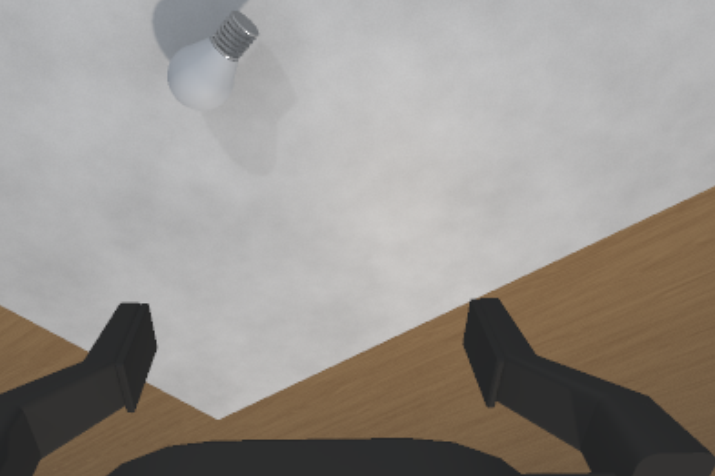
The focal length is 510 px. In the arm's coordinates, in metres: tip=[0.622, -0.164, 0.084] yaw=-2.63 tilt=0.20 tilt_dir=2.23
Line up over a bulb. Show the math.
Bulb: at (210, 64)
Spot straight below the gripper: (298, 93)
Error right in the image ≈ -0.035 m
Error up in the image ≈ 0.025 m
Image right, in the arm's axes = (cos(yaw), sin(yaw)) = (cos(-2.63), sin(-2.63)) = (-0.872, -0.490)
Image up, in the arm's axes = (-sin(yaw), cos(yaw)) = (0.490, -0.872)
Move = error right * image right + error up * image up = -0.035 * (-0.872, -0.490) + 0.025 * (0.490, -0.872) = (0.043, -0.005) m
Target = tip + move = (0.622, -0.164) + (0.043, -0.005) = (0.665, -0.169) m
Length of the move = sqrt(0.043^2 + (-0.005)^2) = 0.043 m
Lined up before moving (within 0.02 m)? 0.043 >= 0.02, so no
